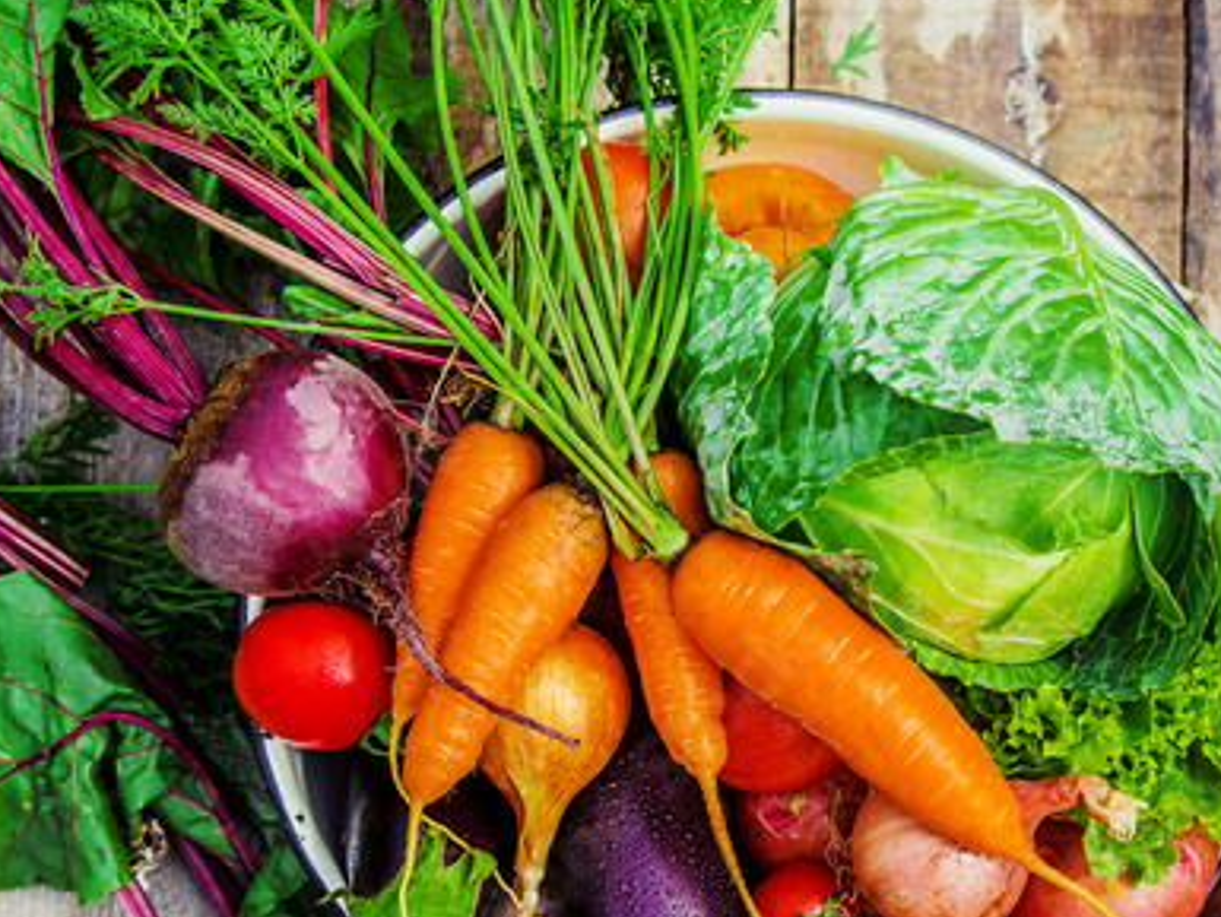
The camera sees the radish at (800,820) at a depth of 491 mm.
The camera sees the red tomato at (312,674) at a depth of 471 mm.
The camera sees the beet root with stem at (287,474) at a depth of 464 mm.
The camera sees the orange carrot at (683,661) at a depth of 477 mm.
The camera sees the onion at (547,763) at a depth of 468 mm.
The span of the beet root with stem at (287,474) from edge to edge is 78 mm.
